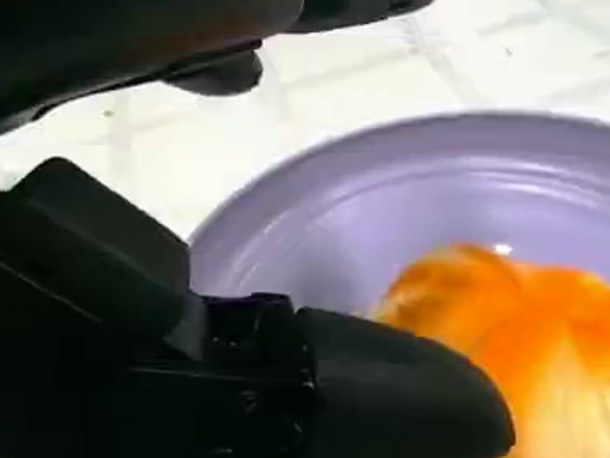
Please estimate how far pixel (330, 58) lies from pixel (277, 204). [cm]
18.3 cm.

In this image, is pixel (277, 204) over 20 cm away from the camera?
Yes.

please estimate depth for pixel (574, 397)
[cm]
13.7 cm.

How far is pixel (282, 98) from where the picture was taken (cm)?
37.8 cm.

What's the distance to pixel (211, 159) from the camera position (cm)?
34.3 cm.

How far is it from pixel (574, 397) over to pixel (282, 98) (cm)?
27.3 cm.

